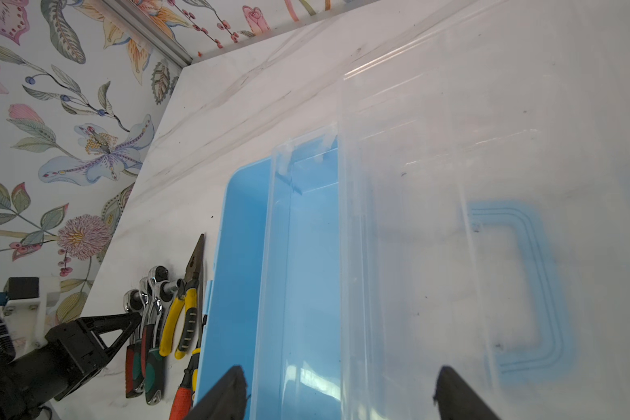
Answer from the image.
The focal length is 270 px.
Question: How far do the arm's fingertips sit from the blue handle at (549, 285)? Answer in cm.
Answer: The distance from the fingertips to the blue handle at (549, 285) is 19.0 cm.

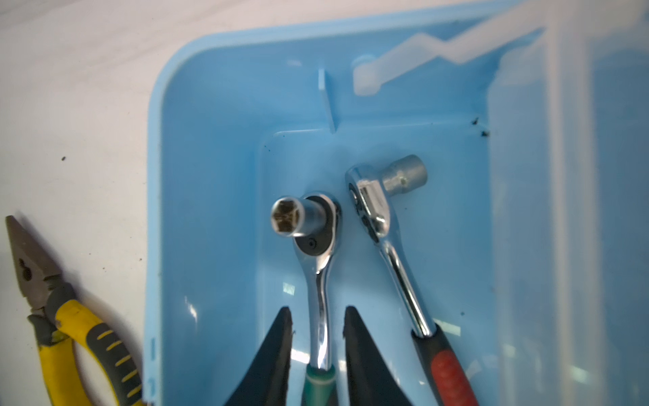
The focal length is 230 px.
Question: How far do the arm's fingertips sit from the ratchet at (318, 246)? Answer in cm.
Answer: The distance from the fingertips to the ratchet at (318, 246) is 3.5 cm.

